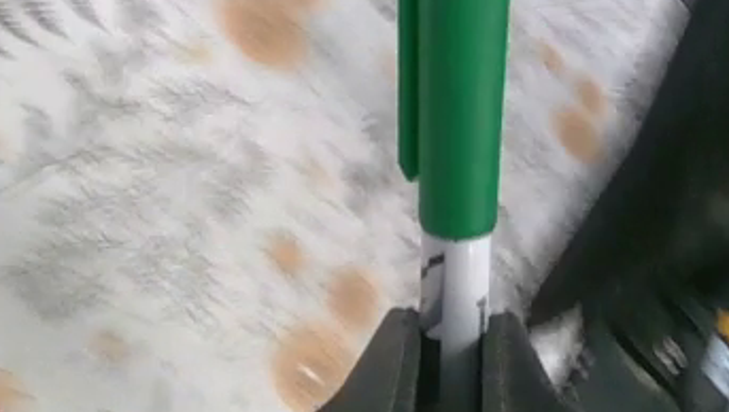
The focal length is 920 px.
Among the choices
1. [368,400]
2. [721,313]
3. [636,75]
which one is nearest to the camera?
[368,400]

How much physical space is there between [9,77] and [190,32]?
8.6 cm

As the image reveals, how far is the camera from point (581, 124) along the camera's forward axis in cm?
57.3

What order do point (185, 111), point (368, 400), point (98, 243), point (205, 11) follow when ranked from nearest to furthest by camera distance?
point (368, 400), point (98, 243), point (185, 111), point (205, 11)

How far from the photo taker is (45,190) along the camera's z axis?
1.189 ft

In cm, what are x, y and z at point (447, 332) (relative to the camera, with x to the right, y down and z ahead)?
(1.1, 1.7, 12.3)

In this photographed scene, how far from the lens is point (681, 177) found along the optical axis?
0.536ft

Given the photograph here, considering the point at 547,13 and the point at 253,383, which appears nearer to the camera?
the point at 253,383

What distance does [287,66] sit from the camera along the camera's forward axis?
1.489ft

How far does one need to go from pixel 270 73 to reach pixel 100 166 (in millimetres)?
103

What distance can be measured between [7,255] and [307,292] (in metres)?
0.12

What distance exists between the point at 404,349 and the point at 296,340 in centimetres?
28.3

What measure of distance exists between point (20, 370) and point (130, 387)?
0.04 m

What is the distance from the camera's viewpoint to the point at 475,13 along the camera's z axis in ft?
0.36

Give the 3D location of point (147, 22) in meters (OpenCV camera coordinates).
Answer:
(-0.095, -0.082, 0.418)

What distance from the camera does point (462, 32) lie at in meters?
0.11

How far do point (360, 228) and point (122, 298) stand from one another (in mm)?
123

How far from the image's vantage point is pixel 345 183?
446 millimetres

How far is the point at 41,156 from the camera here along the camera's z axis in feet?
1.20

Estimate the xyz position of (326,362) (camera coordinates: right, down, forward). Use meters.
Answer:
(-0.015, 0.068, 0.401)

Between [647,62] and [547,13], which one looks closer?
[547,13]

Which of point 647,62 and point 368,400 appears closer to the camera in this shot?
point 368,400

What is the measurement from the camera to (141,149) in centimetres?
39.1
